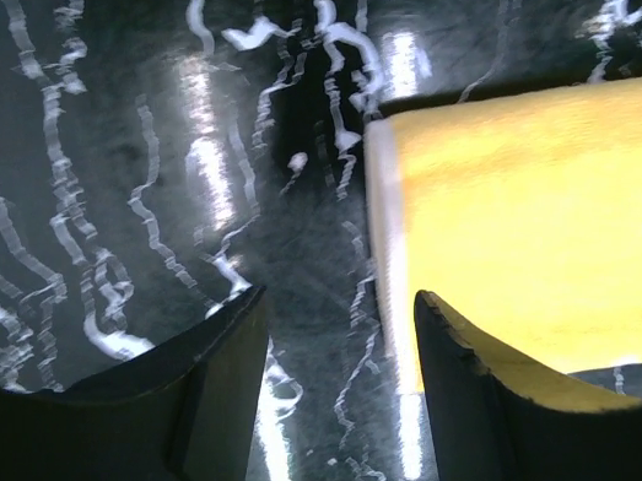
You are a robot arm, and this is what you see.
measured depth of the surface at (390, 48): 17cm
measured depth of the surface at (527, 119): 16cm
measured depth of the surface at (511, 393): 7cm
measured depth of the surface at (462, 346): 10cm
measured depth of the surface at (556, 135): 16cm
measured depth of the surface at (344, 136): 18cm
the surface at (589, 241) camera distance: 18cm
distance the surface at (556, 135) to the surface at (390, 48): 7cm
